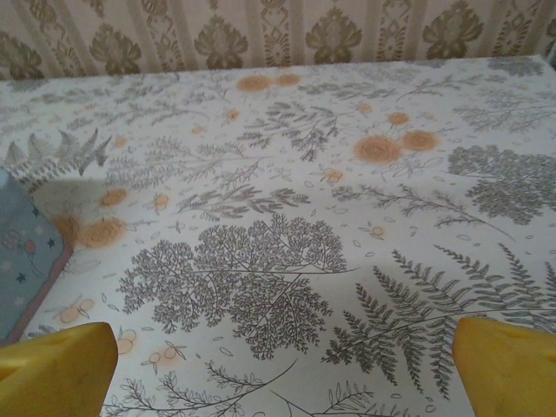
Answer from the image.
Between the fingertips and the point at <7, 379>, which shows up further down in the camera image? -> The point at <7, 379>.
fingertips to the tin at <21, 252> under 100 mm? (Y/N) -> N.
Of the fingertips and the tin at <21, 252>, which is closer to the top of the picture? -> The tin at <21, 252>.
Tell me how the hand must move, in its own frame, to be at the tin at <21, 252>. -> 161 mm to the left, 41 mm down, 109 mm forward.
